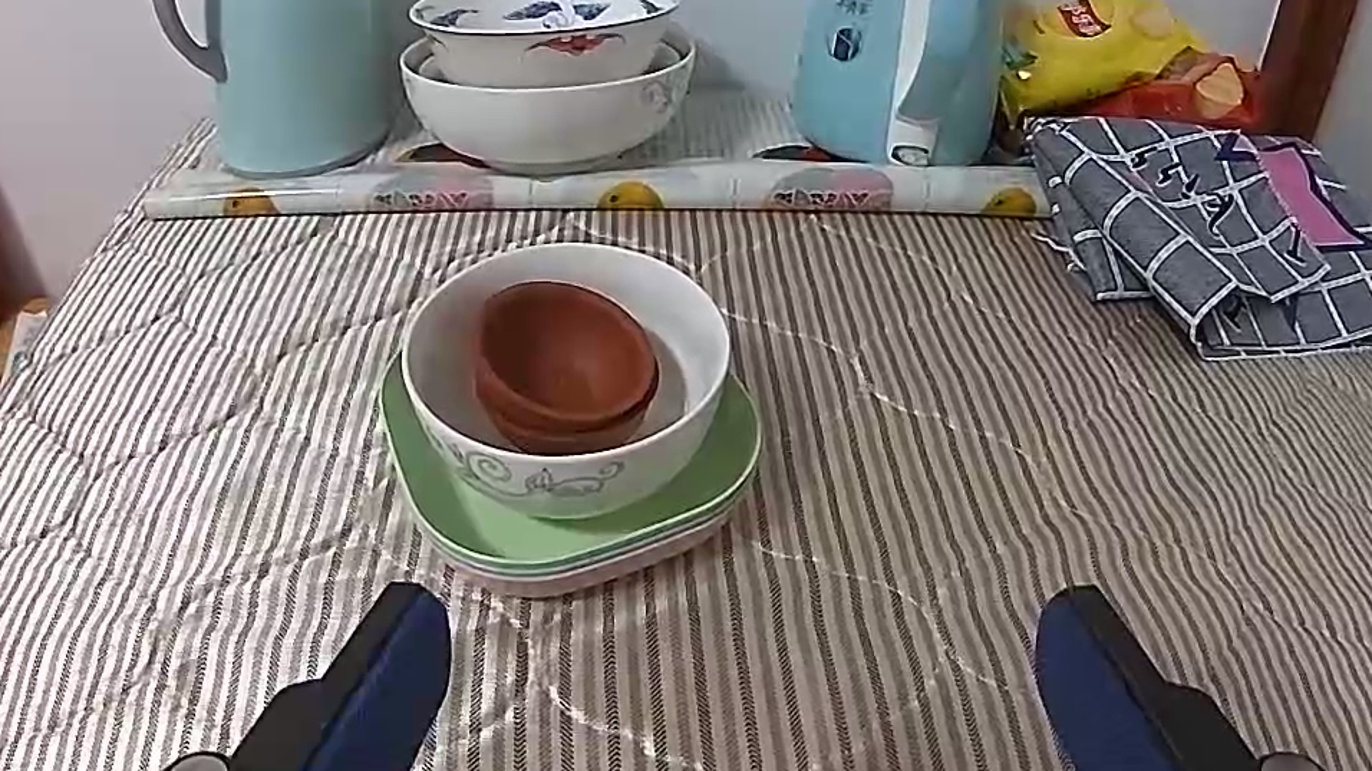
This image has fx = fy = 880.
i wonder if the white bowl at <689, 339> is wider than 20 cm
A: Yes B: No
B
What's the distance to the white bowl at <689, 339> from the camera position?
A: 64 cm B: 117 cm C: 35 cm D: 19 cm
C
